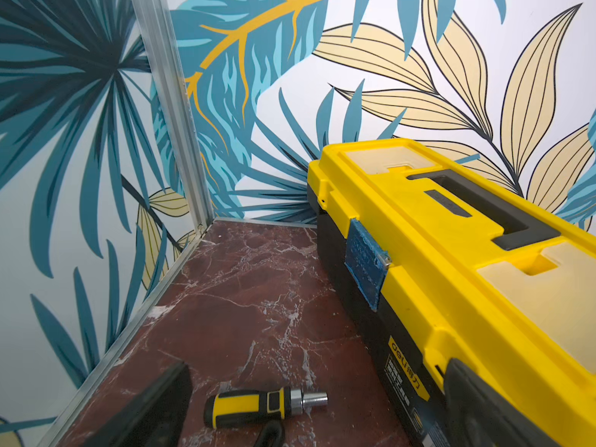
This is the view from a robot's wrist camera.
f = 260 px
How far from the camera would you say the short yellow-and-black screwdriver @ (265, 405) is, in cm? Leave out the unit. 24.5
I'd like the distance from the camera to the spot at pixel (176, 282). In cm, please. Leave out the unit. 40.5
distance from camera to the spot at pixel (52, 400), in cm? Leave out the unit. 30.4
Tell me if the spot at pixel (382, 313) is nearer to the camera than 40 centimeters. Yep.
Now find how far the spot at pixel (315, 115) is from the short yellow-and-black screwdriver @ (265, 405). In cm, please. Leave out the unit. 39.1
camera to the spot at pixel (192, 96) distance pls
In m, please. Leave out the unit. 0.455
